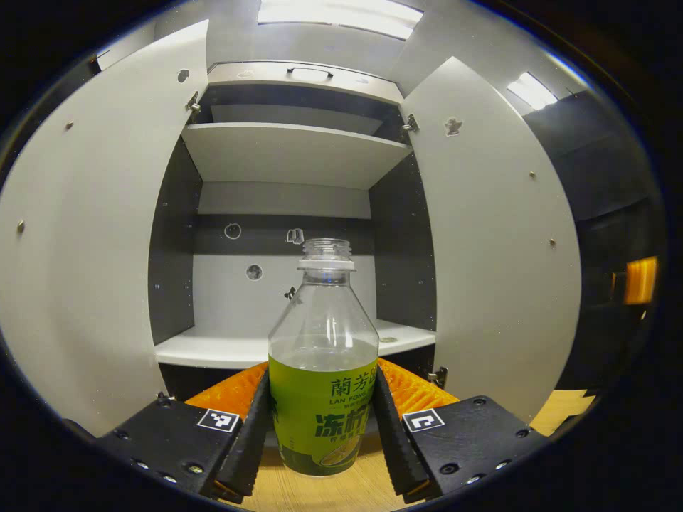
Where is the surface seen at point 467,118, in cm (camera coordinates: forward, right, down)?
(25.4, 20.6, -24.5)

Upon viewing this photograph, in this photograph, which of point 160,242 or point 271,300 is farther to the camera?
point 271,300

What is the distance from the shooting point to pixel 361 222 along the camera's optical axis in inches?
23.93

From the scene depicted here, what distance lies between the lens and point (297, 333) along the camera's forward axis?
10.1 cm

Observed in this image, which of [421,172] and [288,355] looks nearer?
[288,355]

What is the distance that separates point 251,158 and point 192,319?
1.420 feet

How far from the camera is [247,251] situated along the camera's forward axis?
1.632 feet

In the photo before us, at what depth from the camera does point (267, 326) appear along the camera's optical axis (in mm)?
495

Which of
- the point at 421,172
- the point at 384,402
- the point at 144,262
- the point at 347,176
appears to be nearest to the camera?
the point at 384,402

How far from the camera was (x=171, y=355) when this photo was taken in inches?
8.08

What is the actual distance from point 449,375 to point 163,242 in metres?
0.516

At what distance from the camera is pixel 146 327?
188 millimetres

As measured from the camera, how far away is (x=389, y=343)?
32.6 centimetres

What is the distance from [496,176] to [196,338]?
0.558 metres

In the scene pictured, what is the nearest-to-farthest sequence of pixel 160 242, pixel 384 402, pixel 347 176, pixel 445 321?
1. pixel 384 402
2. pixel 160 242
3. pixel 445 321
4. pixel 347 176

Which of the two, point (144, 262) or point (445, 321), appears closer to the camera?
point (144, 262)

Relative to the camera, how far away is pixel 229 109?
1.266 feet

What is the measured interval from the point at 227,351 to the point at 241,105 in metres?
0.579

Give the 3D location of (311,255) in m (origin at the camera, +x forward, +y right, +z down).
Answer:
(0.117, -0.015, 0.000)

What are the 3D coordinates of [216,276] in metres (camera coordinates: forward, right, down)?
(0.464, -0.286, 0.055)

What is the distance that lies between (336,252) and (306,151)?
15.82 inches

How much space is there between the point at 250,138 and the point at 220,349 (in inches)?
16.82

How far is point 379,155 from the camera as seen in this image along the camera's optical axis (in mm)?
452
